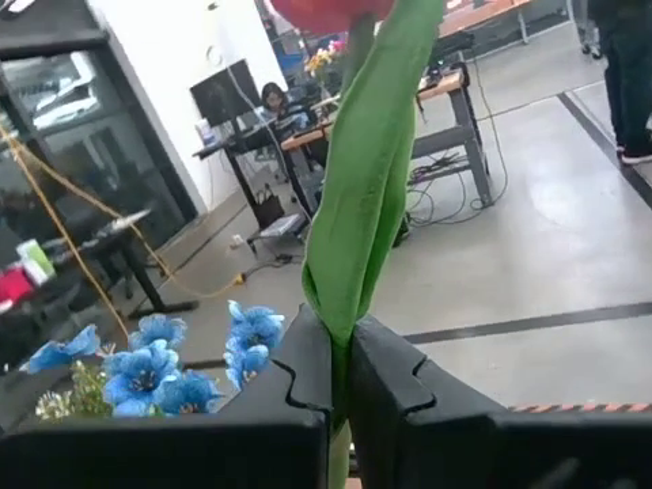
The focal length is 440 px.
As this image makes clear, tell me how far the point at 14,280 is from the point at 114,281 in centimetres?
161.6

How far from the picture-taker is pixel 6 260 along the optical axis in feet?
10.46

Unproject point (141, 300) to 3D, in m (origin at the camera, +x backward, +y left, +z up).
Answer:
(-3.665, 1.575, -0.482)

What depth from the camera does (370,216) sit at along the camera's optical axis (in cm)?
9.1

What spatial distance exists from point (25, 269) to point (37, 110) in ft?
8.42

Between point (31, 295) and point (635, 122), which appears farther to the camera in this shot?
point (635, 122)

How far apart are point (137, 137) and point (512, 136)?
4.04 meters

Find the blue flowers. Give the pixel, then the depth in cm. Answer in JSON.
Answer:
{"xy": [140, 374], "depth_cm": 22.2}

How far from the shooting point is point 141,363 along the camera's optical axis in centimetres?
22.2

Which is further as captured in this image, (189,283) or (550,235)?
(189,283)

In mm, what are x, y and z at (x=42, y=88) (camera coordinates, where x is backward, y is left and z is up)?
(-4160, 2806, 1541)

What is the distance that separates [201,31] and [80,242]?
3.60 m

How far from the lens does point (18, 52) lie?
3.94 m

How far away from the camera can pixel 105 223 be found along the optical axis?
307.4cm

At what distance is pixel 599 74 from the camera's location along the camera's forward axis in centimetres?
440.2

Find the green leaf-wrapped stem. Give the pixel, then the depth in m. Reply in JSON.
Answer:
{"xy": [340, 338], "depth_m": 0.088}

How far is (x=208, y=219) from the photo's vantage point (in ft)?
17.70

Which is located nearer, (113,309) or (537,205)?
(537,205)

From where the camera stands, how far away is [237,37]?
4984mm

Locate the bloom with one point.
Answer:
(330,11)
